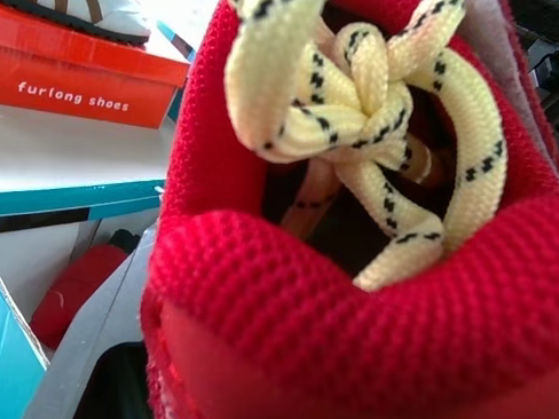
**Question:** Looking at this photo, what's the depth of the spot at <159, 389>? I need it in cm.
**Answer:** I'd estimate 5.9 centimeters.

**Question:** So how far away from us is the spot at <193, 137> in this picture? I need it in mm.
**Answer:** Close to 63 millimeters.

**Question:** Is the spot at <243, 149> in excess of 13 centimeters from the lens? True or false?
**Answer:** False.

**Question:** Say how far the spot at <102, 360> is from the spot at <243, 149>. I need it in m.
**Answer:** About 0.035 meters.

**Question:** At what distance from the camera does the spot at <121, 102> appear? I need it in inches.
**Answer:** Depth: 18.4 inches.

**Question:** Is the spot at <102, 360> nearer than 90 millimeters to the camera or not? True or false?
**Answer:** True.

